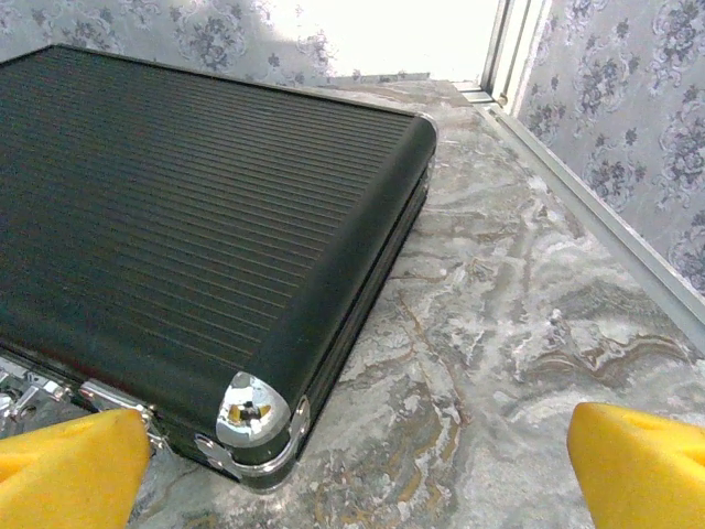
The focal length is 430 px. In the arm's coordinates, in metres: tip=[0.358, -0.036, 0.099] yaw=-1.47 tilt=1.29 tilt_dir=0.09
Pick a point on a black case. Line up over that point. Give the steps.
Black case: at (188, 211)
Where the gripper would land: (357, 469)
Gap right in the image ≈ -0.068 m
Gap up in the image ≈ 0.102 m
Image right, in the arm's axes = (cos(yaw), sin(yaw)) = (cos(-1.47), sin(-1.47)) = (0.101, -0.995)
Image up, in the arm's axes = (-sin(yaw), cos(yaw)) = (0.995, 0.101)
Move = gap right × image right + gap up × image up = -0.068 × (0.101, -0.995) + 0.102 × (0.995, 0.101) = (0.095, 0.078) m
Target = tip + move = (0.358, -0.036) + (0.095, 0.078) = (0.453, 0.042) m
Distance to move = √(0.095² + 0.078²) = 0.123 m
Already lined up (within 0.02 m)? 0.123 ≥ 0.02, so no
